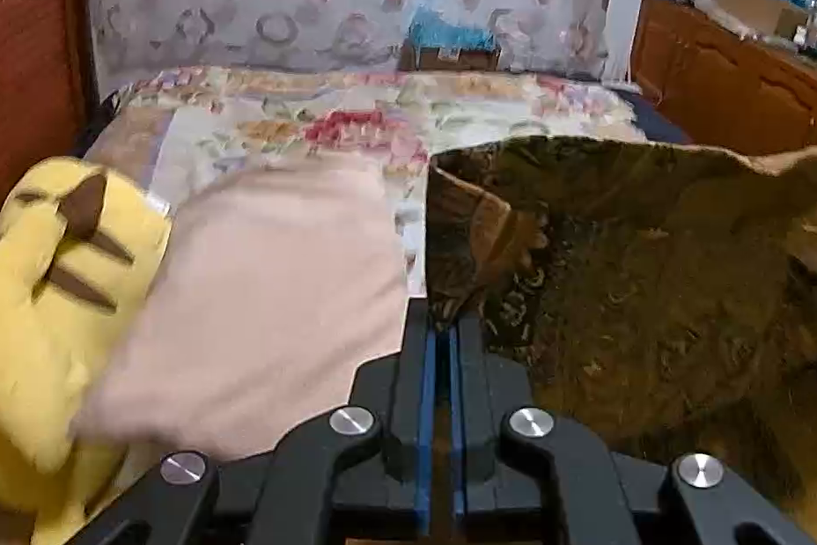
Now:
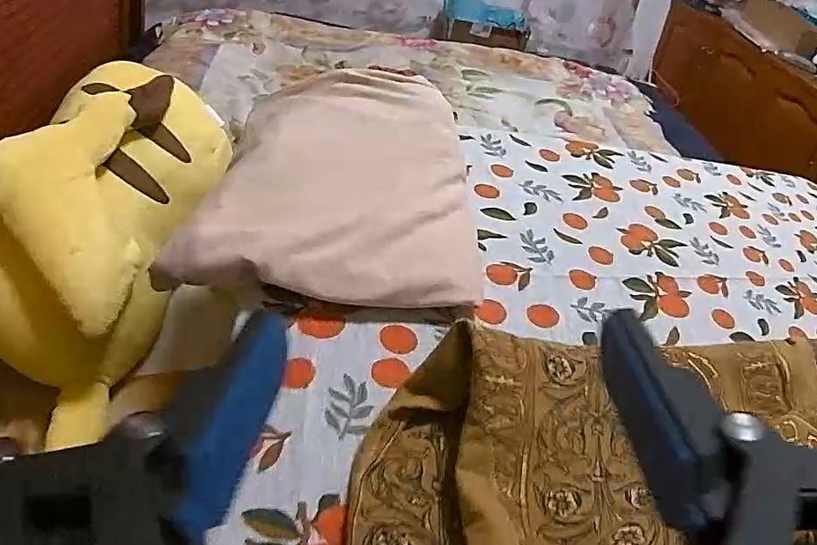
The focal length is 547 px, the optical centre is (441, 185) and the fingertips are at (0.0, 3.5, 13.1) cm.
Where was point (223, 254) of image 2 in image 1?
[130, 422]
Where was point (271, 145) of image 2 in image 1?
[180, 278]
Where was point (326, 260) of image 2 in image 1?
[241, 416]
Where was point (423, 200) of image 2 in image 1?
[350, 324]
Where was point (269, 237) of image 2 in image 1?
[177, 398]
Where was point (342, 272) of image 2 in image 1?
[261, 428]
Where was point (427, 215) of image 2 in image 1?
[354, 343]
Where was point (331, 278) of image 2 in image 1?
[250, 436]
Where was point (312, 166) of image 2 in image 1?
[224, 300]
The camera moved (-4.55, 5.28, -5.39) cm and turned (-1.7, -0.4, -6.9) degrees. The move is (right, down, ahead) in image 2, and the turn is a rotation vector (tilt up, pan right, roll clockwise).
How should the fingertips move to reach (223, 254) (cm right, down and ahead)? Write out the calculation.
In image 1: (130, 422)
Lens distortion: too large to triangulate
Depth: about 27.6 cm
Right of the camera: about -11.8 cm
Down from the camera: about 3.7 cm
From the fingertips = (right, down, depth) - fingertips = (-11.8, 3.7, 27.6) - (0.0, 3.5, 13.1) = (-11.8, 0.2, 14.5) cm
Between the fingers? no
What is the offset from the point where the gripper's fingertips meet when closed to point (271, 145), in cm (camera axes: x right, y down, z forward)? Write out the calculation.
In image 1: (180, 278)
Lens distortion: too large to triangulate
Depth: about 35.6 cm
Right of the camera: about -11.5 cm
Down from the camera: about -2.7 cm
From the fingertips = (right, down, depth) - fingertips = (-11.5, -2.7, 35.6) - (0.0, 3.5, 13.1) = (-11.5, -6.2, 22.5) cm
Between the fingers? no
